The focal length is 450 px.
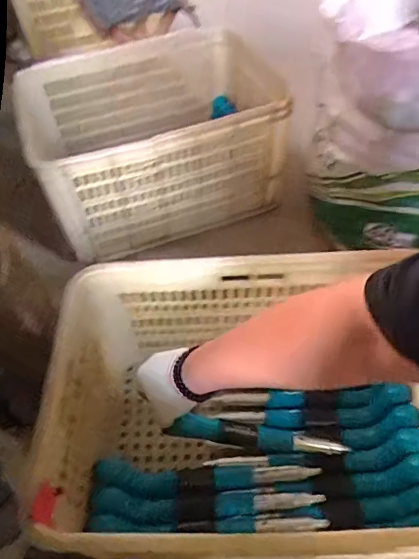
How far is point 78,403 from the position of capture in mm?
618

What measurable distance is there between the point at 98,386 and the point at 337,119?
22.51 inches

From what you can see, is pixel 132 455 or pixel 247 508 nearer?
pixel 247 508

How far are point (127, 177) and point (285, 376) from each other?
0.594 metres

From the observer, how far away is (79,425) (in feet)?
1.982

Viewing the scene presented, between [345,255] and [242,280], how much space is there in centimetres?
15.2

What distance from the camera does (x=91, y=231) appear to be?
944 mm

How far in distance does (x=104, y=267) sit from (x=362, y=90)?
414 millimetres

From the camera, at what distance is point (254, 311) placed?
732mm

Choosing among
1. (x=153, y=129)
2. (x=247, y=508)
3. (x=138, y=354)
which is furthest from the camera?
(x=153, y=129)

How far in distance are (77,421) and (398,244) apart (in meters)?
0.625

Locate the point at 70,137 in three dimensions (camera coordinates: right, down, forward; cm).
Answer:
(-34.5, -35.3, 111.0)

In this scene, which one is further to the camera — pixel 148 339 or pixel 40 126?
pixel 40 126

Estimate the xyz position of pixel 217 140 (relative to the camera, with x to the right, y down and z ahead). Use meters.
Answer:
(0.016, -0.272, 0.875)

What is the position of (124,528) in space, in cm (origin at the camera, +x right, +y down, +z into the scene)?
(-11.6, 34.0, 61.0)

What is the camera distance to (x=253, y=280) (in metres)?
0.672

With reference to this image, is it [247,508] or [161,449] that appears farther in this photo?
[161,449]

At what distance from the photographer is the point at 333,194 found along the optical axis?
2.749ft

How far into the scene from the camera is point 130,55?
1.076 m

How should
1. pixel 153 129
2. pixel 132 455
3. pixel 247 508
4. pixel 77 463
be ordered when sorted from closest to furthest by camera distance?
pixel 77 463, pixel 247 508, pixel 132 455, pixel 153 129

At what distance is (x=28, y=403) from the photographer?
729mm

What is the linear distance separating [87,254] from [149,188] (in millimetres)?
205

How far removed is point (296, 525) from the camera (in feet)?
2.076
